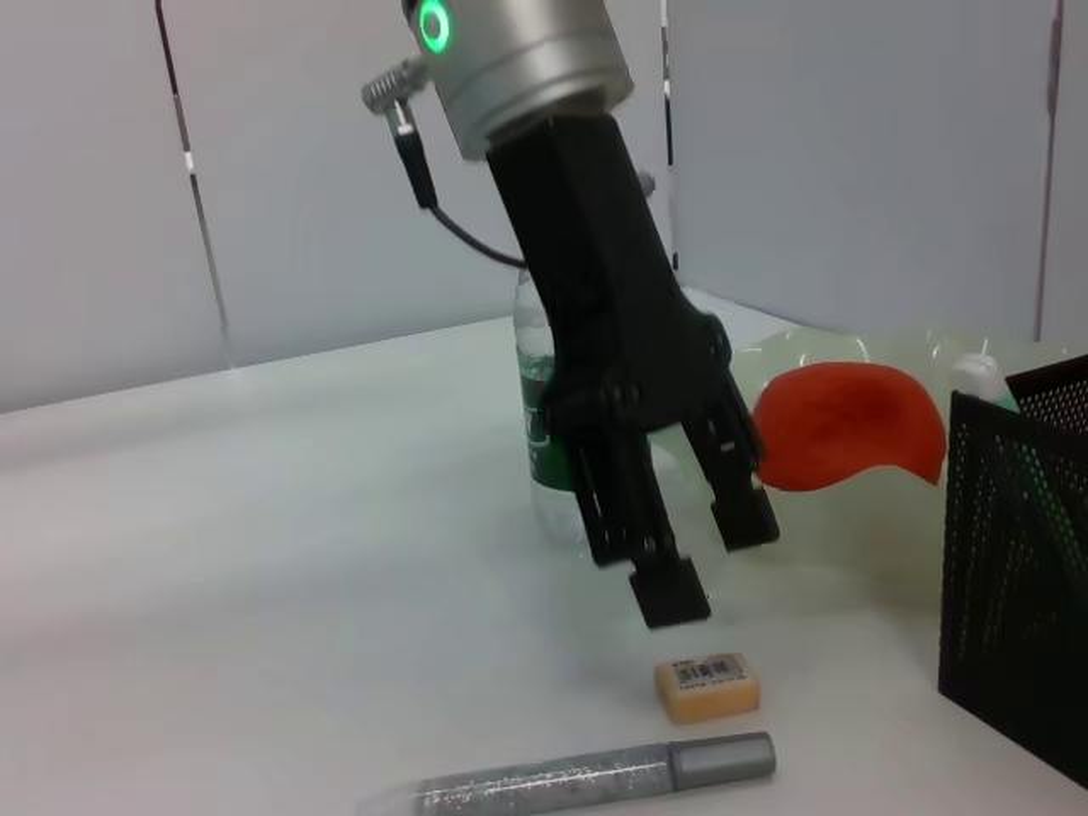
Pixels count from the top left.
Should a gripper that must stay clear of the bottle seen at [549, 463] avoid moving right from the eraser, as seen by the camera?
No
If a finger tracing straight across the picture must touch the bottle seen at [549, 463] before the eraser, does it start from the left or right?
Left
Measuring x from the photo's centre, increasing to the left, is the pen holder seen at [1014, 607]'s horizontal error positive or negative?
Negative
